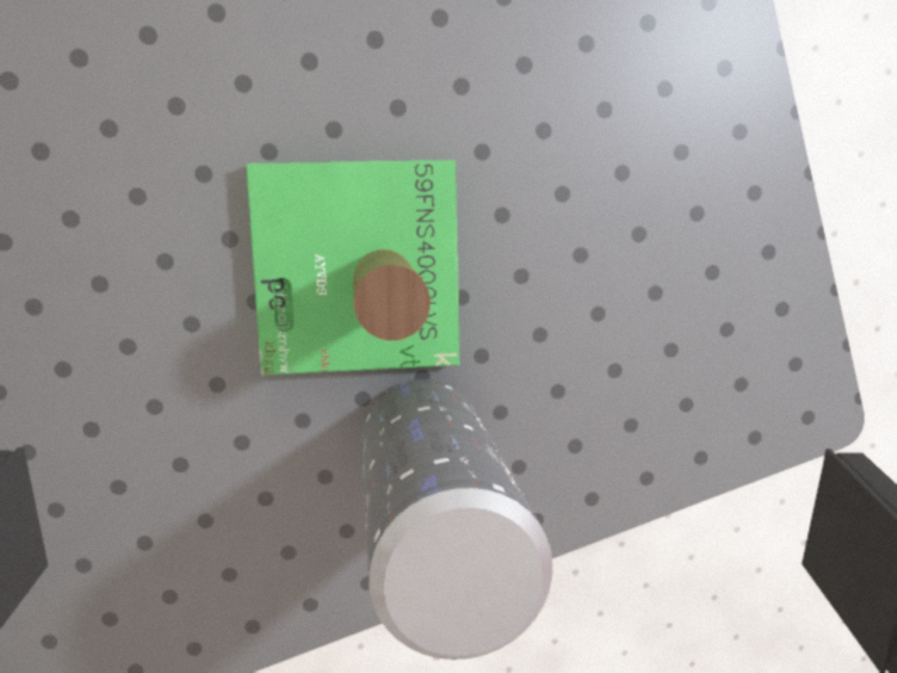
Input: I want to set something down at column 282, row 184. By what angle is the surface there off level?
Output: about 0 deg
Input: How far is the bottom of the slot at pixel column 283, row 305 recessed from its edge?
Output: about 0.5 cm
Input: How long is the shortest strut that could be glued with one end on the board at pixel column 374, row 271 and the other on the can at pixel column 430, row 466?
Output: about 0.7 cm
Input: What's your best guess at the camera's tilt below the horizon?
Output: about 77 deg
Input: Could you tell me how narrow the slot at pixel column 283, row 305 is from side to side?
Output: about 0.8 cm
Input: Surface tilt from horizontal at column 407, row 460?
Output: about 90 deg
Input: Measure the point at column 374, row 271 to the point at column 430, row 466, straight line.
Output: about 6.5 cm
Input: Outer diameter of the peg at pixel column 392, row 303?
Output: about 2.5 cm
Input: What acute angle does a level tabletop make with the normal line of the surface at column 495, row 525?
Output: about 90 deg
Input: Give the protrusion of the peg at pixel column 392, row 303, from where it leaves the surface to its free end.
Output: about 7.0 cm
